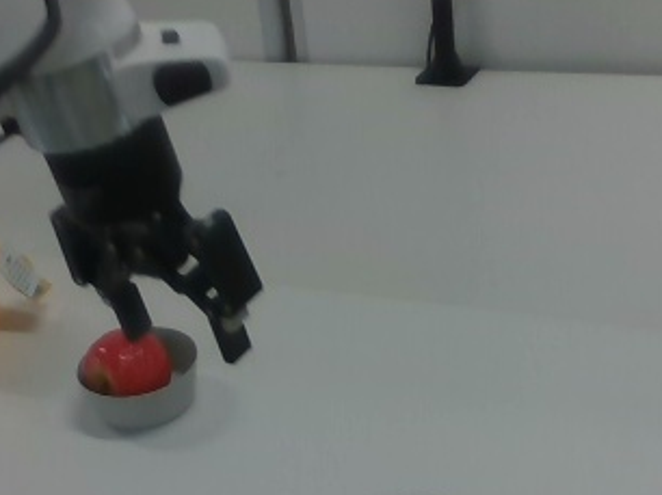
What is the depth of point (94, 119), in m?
0.736
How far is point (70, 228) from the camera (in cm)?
85.3
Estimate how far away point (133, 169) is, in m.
0.763
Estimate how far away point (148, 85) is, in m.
0.737
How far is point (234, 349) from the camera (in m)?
0.828
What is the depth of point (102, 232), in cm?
83.0
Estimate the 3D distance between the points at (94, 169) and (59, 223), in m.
0.101
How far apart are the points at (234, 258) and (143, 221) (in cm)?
6.0
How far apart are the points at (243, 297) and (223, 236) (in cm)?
4.0
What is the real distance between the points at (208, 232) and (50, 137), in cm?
10.6
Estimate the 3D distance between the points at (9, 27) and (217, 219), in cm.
17.8
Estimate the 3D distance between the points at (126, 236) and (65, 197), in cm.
5.0
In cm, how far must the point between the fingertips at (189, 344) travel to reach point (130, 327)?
4.6
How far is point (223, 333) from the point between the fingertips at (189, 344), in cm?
5.5
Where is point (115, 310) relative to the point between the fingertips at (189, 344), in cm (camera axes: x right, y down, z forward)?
-5.0, -2.3, 0.9
